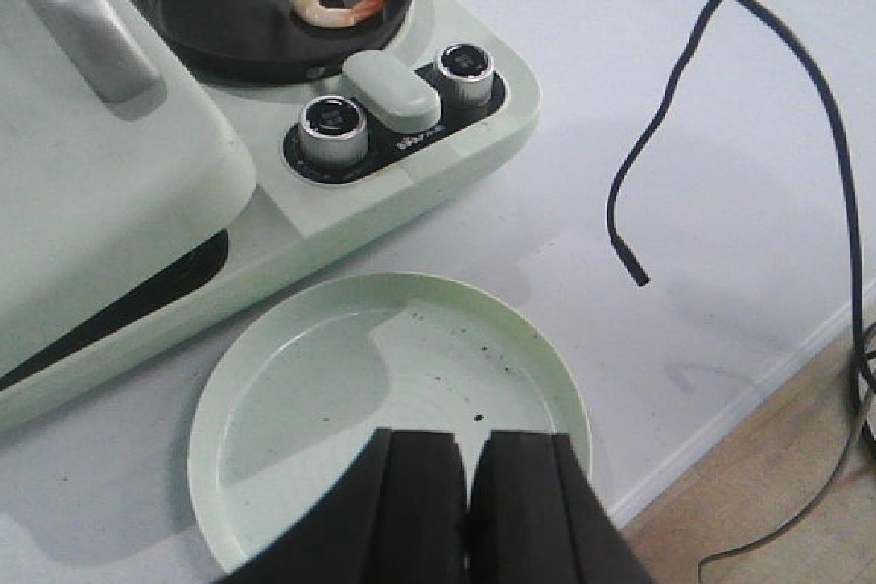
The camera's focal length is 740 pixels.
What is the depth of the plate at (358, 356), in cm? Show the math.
True size ≈ 18.2 cm
Opposite edges: (188, 450), (554, 350)
Size in pixels = √((554 - 188)² + (450 - 350)²) = 379 px
Depth = focal length · true size / size in pixels = 740 · 18.2 / 379 = 35.5 cm
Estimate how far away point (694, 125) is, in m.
0.518
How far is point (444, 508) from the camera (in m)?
0.094
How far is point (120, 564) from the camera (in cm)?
32.7
